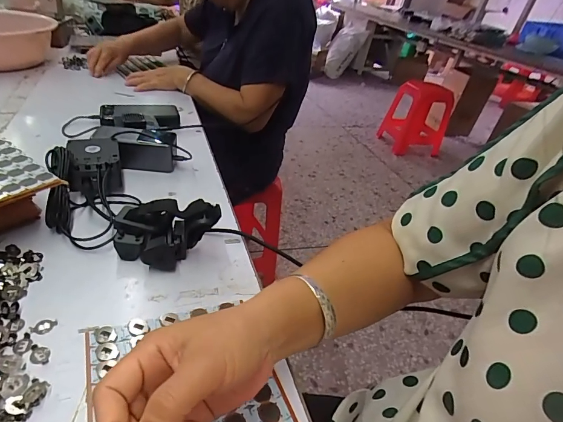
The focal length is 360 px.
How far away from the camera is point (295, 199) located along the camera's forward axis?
1.898 meters

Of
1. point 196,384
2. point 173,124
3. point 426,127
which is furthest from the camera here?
point 426,127

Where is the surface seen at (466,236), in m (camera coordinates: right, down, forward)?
(0.148, 0.021, 0.315)

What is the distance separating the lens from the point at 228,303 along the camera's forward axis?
372mm

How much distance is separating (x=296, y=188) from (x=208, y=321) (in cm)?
178.3

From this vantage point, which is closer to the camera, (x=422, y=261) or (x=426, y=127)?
(x=422, y=261)

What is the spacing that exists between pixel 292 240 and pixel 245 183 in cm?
63.8

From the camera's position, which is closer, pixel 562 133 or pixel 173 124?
pixel 562 133

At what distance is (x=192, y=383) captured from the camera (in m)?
0.196

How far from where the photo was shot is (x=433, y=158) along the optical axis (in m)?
2.535

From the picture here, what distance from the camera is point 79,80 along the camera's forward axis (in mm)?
889

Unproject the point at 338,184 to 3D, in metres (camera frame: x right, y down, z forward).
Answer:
(0.313, -0.150, 2.138)

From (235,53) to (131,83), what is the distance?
306mm

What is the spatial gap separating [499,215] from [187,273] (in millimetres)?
293

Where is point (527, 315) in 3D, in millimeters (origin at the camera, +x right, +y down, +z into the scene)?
(140, 61, 228)

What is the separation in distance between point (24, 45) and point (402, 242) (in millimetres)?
1059

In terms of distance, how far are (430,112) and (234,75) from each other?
210.7 centimetres

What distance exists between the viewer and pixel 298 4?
75.6cm

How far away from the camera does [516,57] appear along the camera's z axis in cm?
245.4

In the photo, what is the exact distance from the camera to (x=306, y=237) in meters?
1.692

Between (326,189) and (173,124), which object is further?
(326,189)

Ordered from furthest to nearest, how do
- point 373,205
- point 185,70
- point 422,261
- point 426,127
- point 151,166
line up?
point 426,127 > point 373,205 > point 185,70 > point 151,166 > point 422,261

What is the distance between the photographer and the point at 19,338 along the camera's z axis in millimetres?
293
